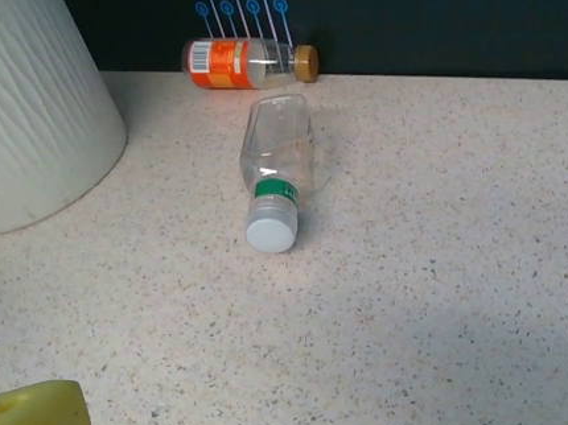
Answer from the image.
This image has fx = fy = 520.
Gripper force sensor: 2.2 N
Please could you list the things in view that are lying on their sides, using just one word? Bottles
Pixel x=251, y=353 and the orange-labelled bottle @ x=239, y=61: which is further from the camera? The orange-labelled bottle @ x=239, y=61.
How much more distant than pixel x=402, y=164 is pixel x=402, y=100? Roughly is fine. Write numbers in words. Seven centimetres.
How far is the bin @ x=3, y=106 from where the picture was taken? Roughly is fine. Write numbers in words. Forty-eight centimetres.
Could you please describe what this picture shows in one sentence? Two clear bottles lie on their sides on a pale speckled surface, with a white ridged object at the left and part of something yellow in the bottom-left corner.
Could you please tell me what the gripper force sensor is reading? The gripper force sensor reads 2.2 N.
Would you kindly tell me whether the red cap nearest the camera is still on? The cap nearest the camera is on, but it is white rather than red.
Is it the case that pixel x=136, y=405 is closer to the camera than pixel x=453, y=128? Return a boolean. True
